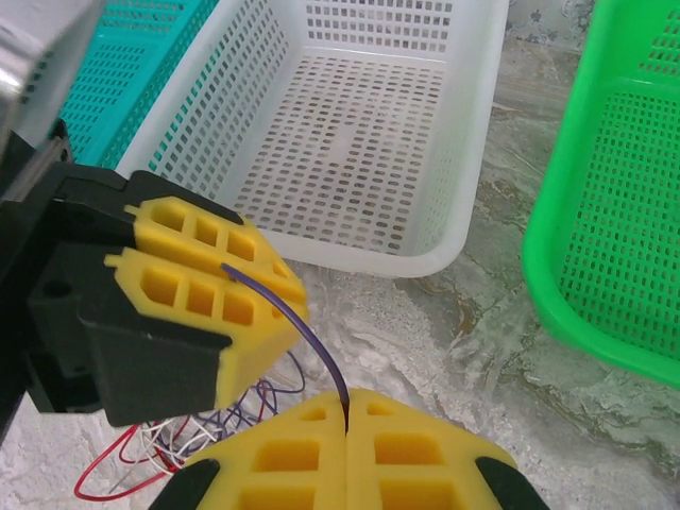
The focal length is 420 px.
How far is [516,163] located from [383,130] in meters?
0.138

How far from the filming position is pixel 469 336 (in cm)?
33.8

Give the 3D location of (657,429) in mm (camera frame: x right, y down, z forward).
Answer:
(226, 125, 295)

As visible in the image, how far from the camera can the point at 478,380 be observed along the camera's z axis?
32.2 cm

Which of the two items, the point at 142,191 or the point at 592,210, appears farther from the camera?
the point at 592,210

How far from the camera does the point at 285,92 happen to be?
0.475 meters

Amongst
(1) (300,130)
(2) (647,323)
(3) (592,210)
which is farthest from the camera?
(1) (300,130)

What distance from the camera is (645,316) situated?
32.6cm

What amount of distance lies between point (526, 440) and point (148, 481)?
0.284 metres

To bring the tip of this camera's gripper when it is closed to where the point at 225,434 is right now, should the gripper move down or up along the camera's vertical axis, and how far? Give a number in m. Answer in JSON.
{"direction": "down", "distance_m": 0.104}

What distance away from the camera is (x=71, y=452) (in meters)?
0.327

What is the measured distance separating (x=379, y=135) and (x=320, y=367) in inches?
9.59

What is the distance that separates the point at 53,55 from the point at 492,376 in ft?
1.069

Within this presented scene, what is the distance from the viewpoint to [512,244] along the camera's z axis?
370 mm

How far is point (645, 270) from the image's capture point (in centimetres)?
34.5

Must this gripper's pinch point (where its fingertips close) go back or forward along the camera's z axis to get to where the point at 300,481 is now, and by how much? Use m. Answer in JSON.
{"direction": "back", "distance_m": 0.034}

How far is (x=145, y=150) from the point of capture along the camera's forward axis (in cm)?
32.6

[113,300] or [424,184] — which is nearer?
[113,300]

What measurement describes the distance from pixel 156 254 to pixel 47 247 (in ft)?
0.091

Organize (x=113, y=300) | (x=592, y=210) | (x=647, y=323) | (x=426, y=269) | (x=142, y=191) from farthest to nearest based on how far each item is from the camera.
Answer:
(x=592, y=210), (x=647, y=323), (x=426, y=269), (x=142, y=191), (x=113, y=300)

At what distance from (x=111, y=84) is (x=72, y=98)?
50 millimetres

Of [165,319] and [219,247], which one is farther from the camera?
[219,247]

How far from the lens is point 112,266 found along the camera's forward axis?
0.108 metres

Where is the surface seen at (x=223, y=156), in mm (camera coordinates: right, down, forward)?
(-117, -98, 411)

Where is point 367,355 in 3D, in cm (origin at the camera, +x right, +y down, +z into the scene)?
(2.1, 8.2, 33.9)

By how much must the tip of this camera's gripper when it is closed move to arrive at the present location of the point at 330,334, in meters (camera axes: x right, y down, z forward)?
(-0.010, 0.031, 0.257)

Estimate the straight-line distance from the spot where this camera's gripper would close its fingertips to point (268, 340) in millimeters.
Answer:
39
